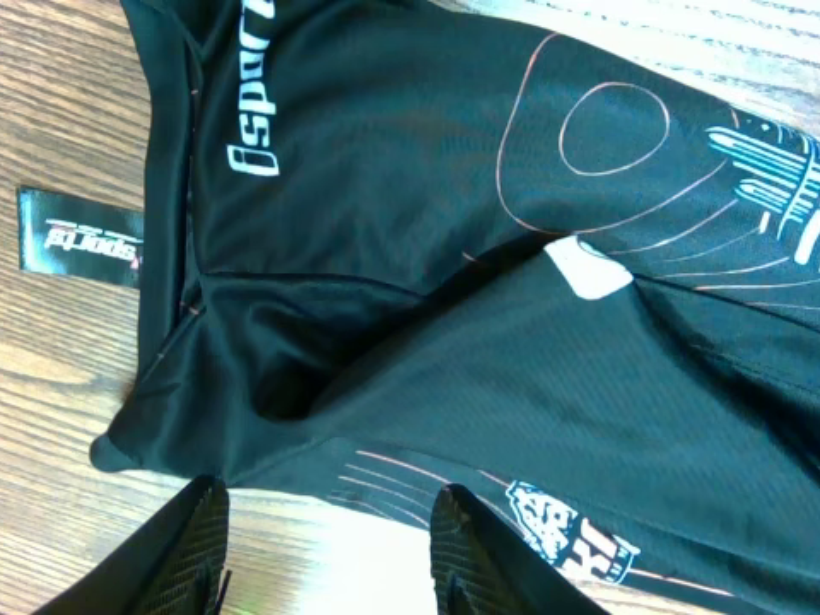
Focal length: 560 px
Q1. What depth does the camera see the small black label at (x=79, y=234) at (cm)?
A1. It's about 19.1 cm away.

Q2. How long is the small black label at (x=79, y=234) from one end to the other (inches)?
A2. It comes to about 1.8 in.

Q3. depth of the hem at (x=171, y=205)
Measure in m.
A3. That's 0.176 m.

